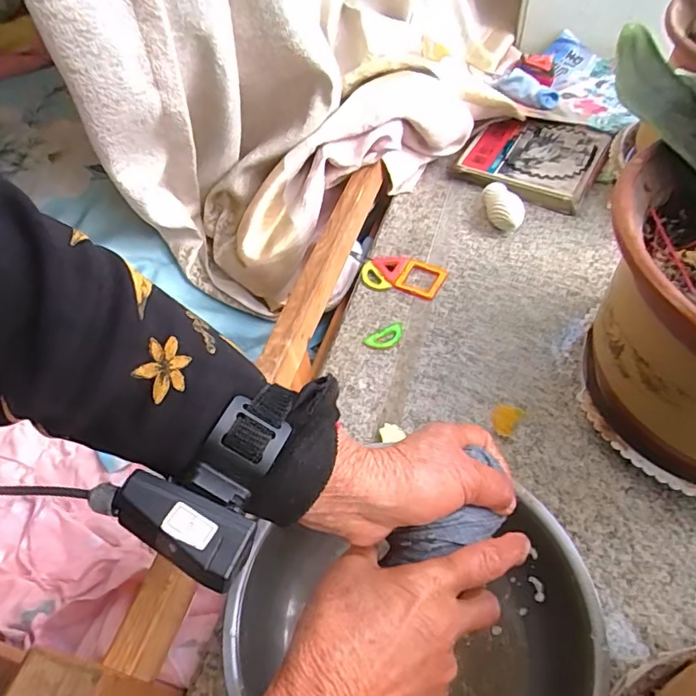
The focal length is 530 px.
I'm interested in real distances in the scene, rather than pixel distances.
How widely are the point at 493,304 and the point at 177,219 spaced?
17.42 inches

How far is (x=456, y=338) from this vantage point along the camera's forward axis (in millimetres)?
647

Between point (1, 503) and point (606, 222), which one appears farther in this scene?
point (606, 222)

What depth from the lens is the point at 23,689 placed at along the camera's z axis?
1.040ft

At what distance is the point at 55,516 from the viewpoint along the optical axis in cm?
63.5

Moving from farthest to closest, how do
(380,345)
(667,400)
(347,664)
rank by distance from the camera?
(380,345)
(667,400)
(347,664)

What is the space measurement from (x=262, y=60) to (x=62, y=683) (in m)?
0.57

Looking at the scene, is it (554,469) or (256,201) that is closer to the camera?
(554,469)

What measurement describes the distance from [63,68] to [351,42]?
0.56 metres

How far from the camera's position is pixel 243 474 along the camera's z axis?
10.90 inches

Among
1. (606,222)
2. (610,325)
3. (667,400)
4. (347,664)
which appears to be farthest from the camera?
(606,222)

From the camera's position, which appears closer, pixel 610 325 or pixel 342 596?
pixel 342 596

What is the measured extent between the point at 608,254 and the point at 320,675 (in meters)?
0.66

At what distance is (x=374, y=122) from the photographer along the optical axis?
2.172 ft

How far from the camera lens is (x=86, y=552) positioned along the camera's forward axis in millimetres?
616

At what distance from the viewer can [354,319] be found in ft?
2.21

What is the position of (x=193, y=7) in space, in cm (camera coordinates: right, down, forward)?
(-13.9, -30.6, 47.3)

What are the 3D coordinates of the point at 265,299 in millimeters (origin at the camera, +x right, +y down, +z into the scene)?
(-115, -68, 734)

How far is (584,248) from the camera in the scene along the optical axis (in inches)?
28.76

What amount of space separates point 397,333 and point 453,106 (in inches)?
14.17

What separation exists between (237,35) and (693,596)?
2.250ft

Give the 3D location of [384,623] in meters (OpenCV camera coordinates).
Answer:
(0.019, 0.143, 0.273)

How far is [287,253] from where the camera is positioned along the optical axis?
0.67m
